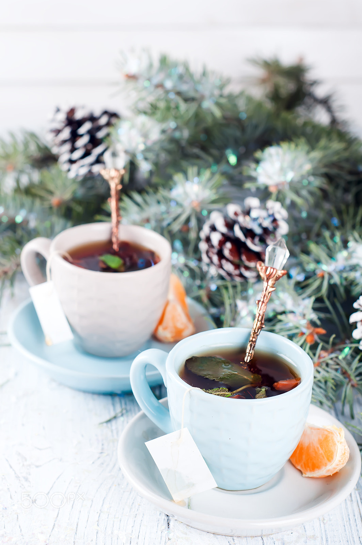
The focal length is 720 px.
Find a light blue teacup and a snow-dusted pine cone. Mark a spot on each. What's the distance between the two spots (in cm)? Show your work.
Light blue teacup: at (228, 421), depth ≈ 38.8 cm
Snow-dusted pine cone: at (241, 237), depth ≈ 54.9 cm
Gap in the image plane ≈ 10.9 cm
Depth gap = 54.9 - 38.8 = 16.1 cm
Distance = √(gap in the image plane² + depth gap²) = √(10.9² + 16.1²) = 19.4 cm
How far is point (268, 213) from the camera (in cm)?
54.4
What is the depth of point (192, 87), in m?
0.614
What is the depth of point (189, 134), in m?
0.647
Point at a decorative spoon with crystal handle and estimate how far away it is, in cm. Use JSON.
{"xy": [269, 287], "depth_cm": 42.3}
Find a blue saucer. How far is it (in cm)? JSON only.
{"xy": [83, 361], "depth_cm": 51.9}
